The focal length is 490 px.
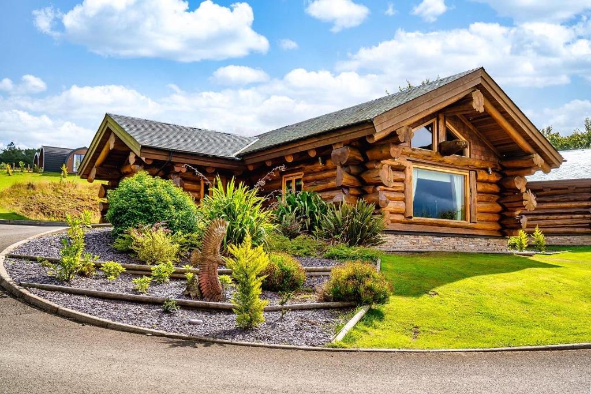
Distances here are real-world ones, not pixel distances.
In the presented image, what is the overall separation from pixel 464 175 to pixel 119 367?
1360cm

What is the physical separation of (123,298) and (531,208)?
1451 centimetres

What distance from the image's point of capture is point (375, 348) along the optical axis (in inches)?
264

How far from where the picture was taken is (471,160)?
16.2 meters

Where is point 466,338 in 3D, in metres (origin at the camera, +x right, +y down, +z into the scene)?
(2.53, 2.09, 7.30)

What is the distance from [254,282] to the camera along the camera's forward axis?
6914 mm

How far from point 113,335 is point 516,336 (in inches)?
227

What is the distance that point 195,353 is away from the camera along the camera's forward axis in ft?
19.4

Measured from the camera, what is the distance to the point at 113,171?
19484 millimetres

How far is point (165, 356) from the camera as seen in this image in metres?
5.66

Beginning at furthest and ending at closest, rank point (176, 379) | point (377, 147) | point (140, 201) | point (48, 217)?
point (48, 217), point (377, 147), point (140, 201), point (176, 379)

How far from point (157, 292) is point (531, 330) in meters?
6.07

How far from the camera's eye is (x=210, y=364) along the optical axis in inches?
217

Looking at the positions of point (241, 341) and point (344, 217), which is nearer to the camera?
point (241, 341)

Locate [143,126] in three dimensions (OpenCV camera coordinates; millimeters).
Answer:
(-5427, -2513, 17609)

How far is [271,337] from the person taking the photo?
22.3 ft

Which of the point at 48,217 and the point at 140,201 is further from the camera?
the point at 48,217

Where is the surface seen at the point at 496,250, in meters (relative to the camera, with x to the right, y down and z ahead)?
(6.88, 1.82, 16.92)

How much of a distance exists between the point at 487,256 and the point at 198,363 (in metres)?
10.9

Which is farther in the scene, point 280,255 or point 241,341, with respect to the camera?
point 280,255

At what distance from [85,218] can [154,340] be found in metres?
3.95

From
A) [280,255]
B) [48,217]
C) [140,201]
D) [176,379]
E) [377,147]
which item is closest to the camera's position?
[176,379]

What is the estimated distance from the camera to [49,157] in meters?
45.1
